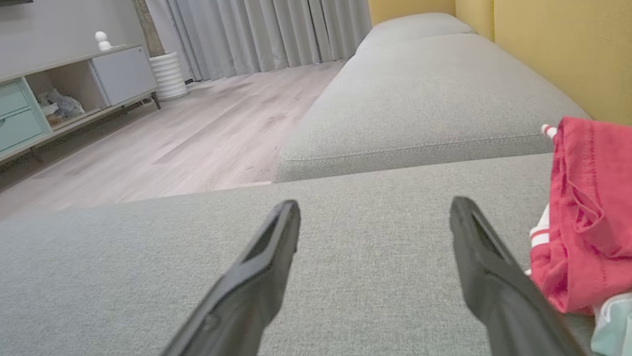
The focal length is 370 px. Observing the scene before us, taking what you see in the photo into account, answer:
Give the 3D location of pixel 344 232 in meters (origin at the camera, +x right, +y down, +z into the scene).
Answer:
(0.024, 0.047, 0.320)

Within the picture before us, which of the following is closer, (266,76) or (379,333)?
(379,333)

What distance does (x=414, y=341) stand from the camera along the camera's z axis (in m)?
0.206

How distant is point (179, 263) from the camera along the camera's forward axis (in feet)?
1.118

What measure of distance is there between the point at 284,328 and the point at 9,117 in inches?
93.64

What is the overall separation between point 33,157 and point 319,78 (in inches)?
75.84

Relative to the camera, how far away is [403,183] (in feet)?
1.266

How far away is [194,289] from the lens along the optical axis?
0.299 m

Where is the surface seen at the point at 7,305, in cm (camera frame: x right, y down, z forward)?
(-26.4, 11.0, 34.9)

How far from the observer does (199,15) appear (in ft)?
12.364

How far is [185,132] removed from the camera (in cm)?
229.6

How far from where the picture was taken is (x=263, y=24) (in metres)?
3.668

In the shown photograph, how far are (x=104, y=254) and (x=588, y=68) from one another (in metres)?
0.759

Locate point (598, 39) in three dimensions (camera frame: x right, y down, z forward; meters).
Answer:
(0.469, -0.234, 0.559)

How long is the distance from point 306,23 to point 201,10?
3.340 feet

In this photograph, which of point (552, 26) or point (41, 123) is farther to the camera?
point (41, 123)

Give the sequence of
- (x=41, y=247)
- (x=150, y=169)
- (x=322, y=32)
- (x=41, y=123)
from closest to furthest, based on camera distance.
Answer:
(x=41, y=247), (x=150, y=169), (x=41, y=123), (x=322, y=32)

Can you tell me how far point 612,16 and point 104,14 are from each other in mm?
3454

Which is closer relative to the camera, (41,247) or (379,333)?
(379,333)

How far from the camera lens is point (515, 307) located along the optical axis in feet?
0.229

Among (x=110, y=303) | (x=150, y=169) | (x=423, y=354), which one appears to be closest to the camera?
(x=423, y=354)

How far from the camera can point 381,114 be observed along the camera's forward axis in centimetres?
66.6

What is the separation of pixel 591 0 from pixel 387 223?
596 mm
